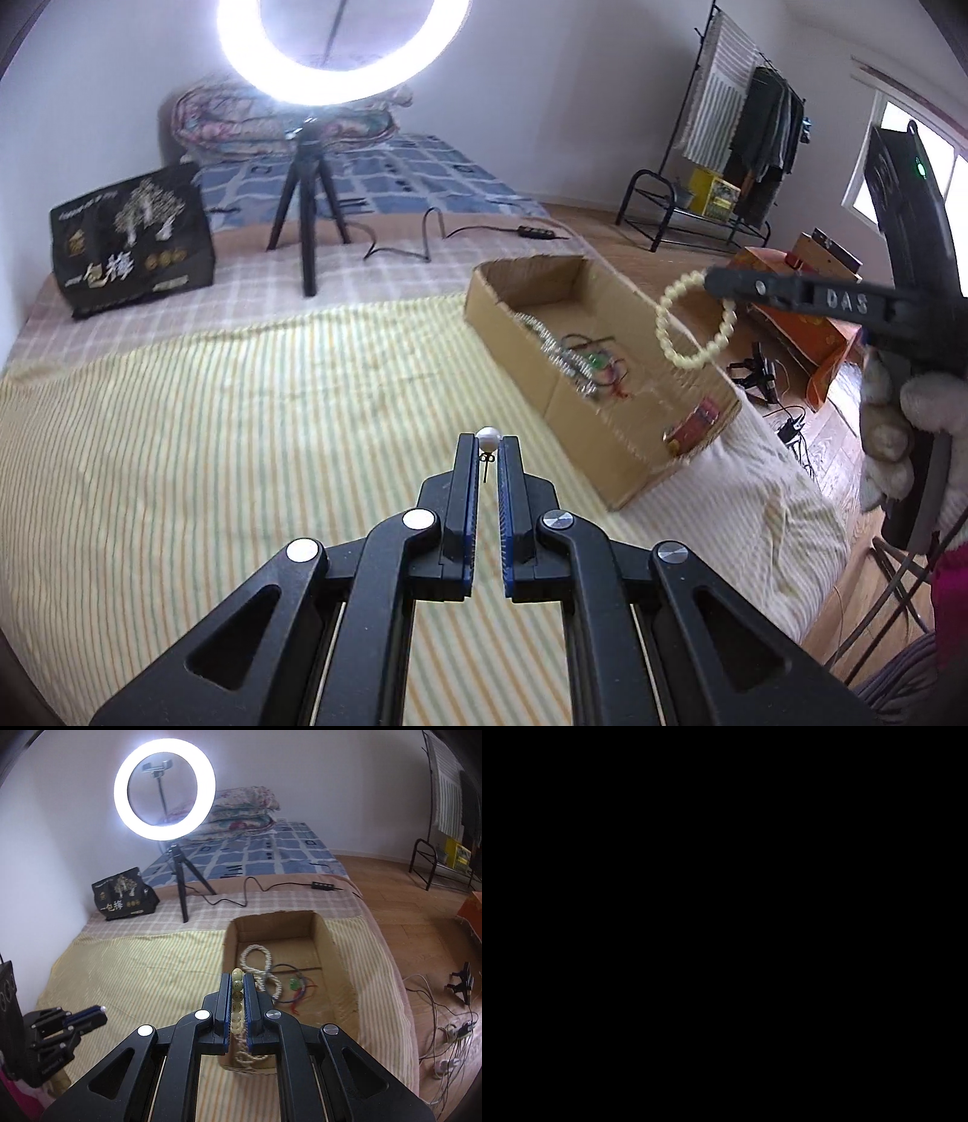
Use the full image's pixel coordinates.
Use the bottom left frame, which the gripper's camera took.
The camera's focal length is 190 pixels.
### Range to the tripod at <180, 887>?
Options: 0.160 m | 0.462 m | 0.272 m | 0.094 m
0.462 m

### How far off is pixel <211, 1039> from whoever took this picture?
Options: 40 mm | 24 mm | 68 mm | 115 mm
68 mm

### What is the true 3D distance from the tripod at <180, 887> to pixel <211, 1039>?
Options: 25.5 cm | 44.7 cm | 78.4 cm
44.7 cm

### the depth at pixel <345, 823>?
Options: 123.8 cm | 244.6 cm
123.8 cm

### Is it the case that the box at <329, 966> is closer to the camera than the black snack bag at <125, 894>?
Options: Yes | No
Yes

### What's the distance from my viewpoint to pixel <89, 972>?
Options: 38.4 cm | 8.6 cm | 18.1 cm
38.4 cm

